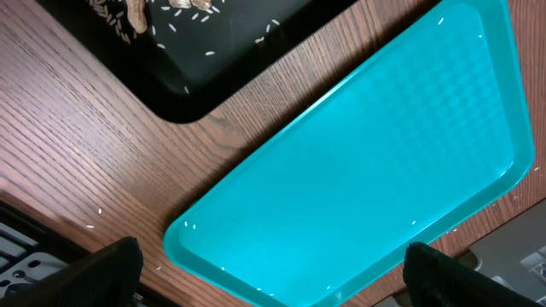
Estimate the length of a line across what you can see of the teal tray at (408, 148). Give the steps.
Real size: about 41.2 cm
Edge pixels: (229, 291), (517, 63)
Size in the image = sqrt((517 - 229)^2 + (291 - 63)^2) = 367 px
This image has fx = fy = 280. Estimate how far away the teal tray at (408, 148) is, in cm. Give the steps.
Depth = focal length * real size / size in the image = 280 * 41.2 / 367 = 31.4 cm
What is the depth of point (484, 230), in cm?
44.9
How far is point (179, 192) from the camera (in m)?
0.282
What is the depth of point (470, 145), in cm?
33.9
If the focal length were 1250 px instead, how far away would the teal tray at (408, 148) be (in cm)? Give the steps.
Depth = focal length * real size / size in the image = 1250 * 41.2 / 367 = 140.3 cm
